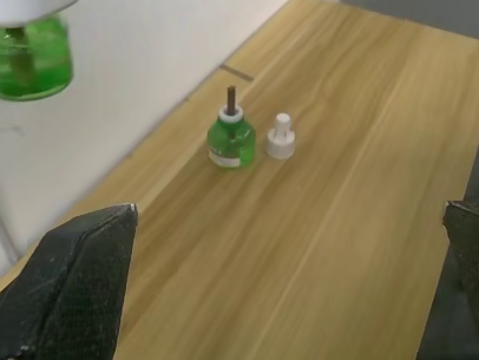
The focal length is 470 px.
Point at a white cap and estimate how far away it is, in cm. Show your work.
Position in the image: (280, 135)
Opposite edges: (281, 113), (281, 159)
Size in the image = 159 − 113 = 46 px
Actual size ≈ 4.4 cm
Distance from the camera = focal length × actual size ÷ size in the image = 470 × 4.4 ÷ 46 = 45.0 cm
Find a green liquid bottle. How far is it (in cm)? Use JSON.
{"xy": [15, 58], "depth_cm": 18.2}
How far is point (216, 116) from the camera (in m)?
0.476
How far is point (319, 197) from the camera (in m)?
0.404
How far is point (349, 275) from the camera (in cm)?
35.3
